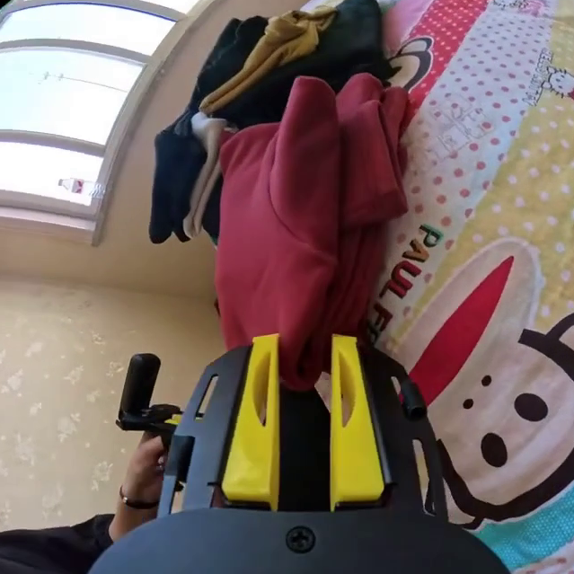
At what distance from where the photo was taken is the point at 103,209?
1.13 metres

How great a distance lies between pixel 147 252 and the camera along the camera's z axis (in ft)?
4.53

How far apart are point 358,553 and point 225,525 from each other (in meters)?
0.03

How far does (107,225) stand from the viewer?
3.881 feet

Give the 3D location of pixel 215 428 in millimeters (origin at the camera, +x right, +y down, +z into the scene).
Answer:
(-23, 43, 67)

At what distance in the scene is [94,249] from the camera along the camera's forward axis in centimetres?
120.5

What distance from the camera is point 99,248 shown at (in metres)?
1.22

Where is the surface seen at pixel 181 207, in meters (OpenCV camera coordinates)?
(-0.192, -0.153, 0.444)

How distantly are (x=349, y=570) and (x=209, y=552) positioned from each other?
0.03 m

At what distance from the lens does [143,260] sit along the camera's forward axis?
139.5cm

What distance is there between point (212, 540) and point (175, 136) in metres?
0.52

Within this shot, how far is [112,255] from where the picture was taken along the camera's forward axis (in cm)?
128.0

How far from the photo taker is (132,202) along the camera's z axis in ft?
3.90

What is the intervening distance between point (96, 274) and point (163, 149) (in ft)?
4.18

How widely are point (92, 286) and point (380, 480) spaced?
1.74 meters

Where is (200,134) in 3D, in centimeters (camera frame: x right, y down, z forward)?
(-14.6, -26.6, 38.8)

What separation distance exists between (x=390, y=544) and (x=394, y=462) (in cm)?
2.6

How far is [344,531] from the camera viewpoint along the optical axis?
0.112ft
